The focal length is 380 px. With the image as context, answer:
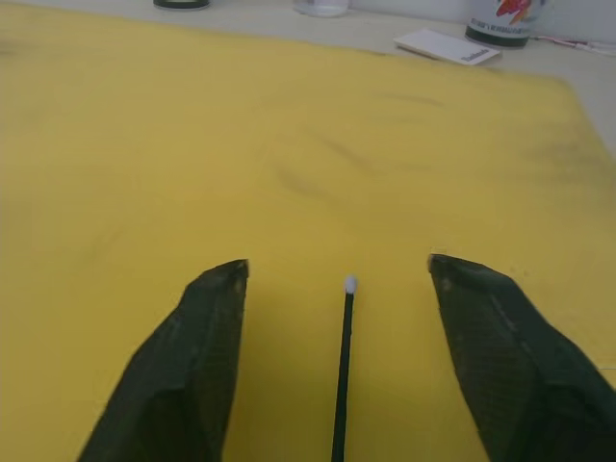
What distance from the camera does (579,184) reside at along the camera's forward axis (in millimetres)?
167

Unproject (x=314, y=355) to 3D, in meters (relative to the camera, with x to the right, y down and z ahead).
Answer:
(0.001, 0.034, 0.097)

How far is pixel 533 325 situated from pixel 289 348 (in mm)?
57

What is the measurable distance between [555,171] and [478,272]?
12.0 centimetres

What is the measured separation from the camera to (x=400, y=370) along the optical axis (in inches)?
3.73

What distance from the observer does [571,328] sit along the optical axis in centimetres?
10.4

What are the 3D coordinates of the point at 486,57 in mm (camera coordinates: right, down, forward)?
(162, -155, 339)

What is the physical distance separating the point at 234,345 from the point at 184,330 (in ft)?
0.07

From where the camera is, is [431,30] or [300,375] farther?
[431,30]

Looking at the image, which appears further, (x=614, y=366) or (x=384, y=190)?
(x=384, y=190)

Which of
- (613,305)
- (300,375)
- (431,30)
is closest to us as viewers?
(300,375)

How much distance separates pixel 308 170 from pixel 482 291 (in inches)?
3.89

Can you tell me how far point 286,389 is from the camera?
0.295 feet

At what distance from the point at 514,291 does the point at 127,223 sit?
0.395 feet

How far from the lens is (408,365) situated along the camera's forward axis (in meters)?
0.10

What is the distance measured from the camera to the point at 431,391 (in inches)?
3.54

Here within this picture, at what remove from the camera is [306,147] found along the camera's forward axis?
177 millimetres

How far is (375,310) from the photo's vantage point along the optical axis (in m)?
0.11

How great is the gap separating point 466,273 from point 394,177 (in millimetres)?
79

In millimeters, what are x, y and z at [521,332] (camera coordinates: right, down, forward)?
(38, 19, 66)

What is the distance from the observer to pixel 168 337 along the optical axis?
68mm

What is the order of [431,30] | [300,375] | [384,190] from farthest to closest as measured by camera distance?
[431,30], [384,190], [300,375]

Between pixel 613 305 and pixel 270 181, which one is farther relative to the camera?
pixel 270 181
